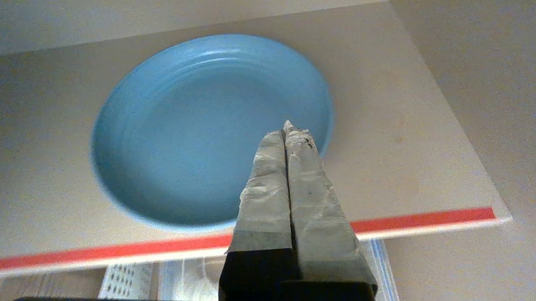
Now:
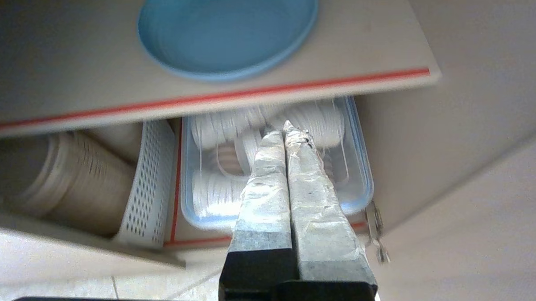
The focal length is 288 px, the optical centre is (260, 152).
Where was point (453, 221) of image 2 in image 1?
out of view
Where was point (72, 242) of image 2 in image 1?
out of view
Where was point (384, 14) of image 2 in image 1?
[417, 121]
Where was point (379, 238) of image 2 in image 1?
out of view
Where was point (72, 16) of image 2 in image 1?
[20, 113]
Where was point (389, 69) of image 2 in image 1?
[436, 208]
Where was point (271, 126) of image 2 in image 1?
hidden
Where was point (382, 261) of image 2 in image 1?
out of view
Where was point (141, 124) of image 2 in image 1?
hidden
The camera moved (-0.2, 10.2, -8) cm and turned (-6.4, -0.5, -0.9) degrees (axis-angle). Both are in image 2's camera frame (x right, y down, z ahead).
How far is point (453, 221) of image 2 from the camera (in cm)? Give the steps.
Match in image 1: out of view, so can't triangulate
Depth by eye ~ 27.8 cm
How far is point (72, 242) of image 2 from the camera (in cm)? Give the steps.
Match in image 1: out of view, so can't triangulate
Depth by eye ~ 31.0 cm
